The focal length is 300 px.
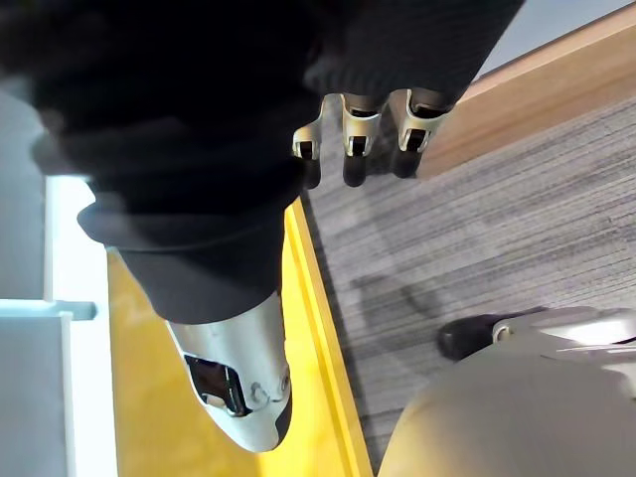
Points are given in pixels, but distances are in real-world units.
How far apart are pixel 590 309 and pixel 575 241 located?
111mm

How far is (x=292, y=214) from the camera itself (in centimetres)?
51.8

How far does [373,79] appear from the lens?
0.073 meters

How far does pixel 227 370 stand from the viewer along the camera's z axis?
65 millimetres

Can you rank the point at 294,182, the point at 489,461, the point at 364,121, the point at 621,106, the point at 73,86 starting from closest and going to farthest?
1. the point at 73,86
2. the point at 294,182
3. the point at 489,461
4. the point at 364,121
5. the point at 621,106

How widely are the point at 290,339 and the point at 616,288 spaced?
51.8cm

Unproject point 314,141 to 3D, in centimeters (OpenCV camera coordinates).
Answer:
(0.2, -4.8, 13.4)

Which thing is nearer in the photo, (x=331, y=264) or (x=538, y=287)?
(x=538, y=287)

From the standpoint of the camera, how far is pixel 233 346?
63 mm

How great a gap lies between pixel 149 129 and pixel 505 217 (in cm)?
63.3

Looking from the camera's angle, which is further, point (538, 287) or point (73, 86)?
point (538, 287)

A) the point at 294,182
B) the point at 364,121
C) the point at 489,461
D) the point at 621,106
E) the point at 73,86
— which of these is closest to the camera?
the point at 73,86

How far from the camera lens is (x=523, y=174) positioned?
21.73 inches

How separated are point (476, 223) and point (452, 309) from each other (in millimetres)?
168

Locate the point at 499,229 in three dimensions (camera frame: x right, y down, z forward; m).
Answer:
(0.343, -0.038, 0.552)

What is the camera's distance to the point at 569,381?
0.162 m

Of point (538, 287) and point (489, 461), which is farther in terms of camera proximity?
point (538, 287)

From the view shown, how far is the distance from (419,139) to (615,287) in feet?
1.781

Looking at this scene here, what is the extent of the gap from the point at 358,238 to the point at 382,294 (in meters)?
0.133

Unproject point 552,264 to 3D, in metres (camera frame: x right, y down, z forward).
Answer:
(0.407, 0.025, 0.511)

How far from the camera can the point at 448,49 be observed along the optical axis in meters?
0.068

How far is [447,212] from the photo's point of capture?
1.953 feet

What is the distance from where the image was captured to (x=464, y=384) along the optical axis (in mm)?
174
